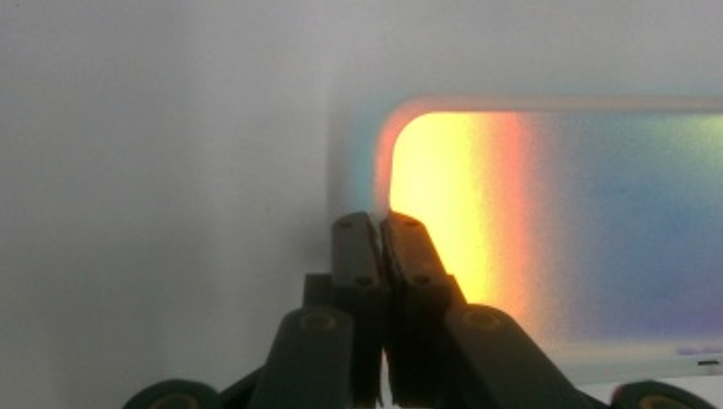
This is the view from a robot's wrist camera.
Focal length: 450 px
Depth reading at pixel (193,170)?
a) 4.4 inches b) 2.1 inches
a
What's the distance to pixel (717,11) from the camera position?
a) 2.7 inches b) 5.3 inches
b
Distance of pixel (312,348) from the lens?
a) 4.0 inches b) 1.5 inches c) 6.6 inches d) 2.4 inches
d
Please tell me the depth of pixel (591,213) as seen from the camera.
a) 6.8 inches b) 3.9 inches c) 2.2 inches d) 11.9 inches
b
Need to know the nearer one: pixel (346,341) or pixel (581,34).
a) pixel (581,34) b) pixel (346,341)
b
